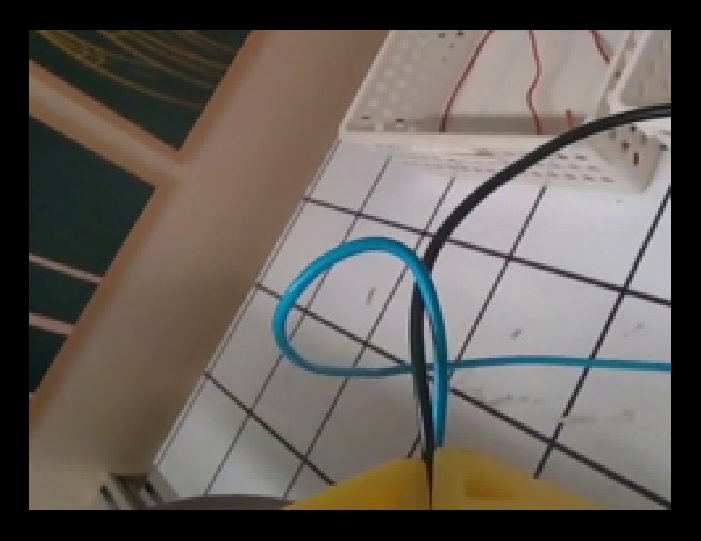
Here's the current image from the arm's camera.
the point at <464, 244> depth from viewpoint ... 56.2 centimeters.
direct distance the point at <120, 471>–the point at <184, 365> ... 12.5 centimeters.
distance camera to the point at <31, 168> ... 71.1 centimeters.
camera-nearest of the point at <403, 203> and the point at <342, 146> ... The point at <403, 203>.
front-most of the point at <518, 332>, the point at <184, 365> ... The point at <518, 332>.
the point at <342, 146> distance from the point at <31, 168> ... 29.3 centimeters.
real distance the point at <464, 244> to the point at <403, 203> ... 9.8 centimeters.
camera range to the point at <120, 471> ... 81.4 centimeters.
